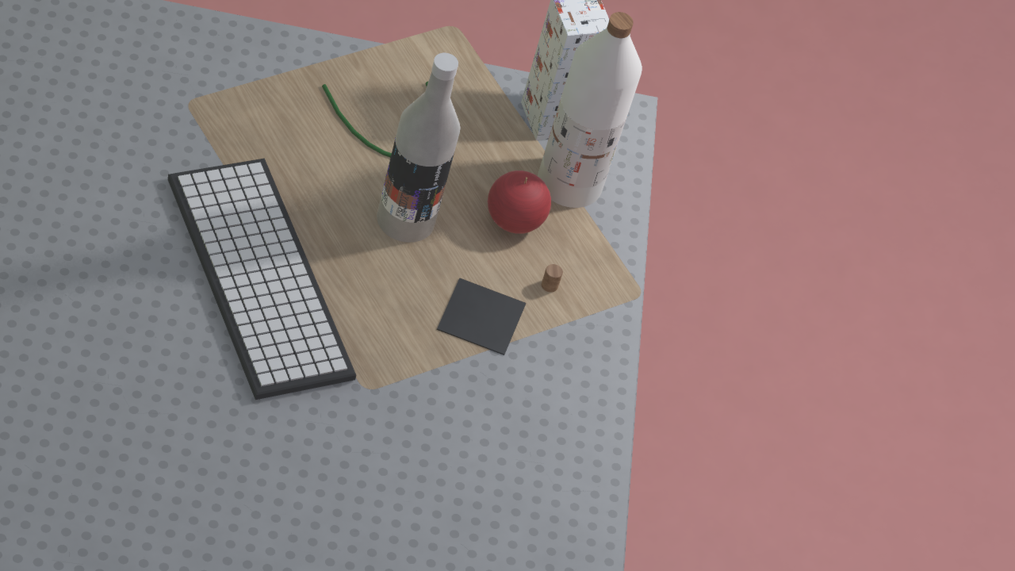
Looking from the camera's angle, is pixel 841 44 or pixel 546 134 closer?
pixel 546 134

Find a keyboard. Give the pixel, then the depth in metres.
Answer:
(261, 278), 3.642 metres

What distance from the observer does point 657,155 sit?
5013 millimetres

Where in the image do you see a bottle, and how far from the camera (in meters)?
[421, 158], 3.620 meters

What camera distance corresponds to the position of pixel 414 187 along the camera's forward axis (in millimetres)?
3663

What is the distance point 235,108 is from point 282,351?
0.41 m

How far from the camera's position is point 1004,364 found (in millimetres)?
4867

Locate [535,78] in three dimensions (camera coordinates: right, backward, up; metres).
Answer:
(0.037, -3.872, 0.274)

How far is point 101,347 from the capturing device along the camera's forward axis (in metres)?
3.55

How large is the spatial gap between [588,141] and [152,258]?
57.4cm

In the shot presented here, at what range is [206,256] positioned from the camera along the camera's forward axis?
3.65m

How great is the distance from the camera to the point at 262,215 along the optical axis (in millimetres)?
3706

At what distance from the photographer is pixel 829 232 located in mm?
4976

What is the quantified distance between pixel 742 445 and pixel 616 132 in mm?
1045

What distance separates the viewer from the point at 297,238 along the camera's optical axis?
145.60 inches

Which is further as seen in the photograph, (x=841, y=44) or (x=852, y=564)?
(x=841, y=44)

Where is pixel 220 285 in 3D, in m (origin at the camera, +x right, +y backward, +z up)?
(-0.357, -3.626, 0.000)

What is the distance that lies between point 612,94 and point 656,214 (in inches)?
50.00

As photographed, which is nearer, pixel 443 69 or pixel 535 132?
pixel 443 69
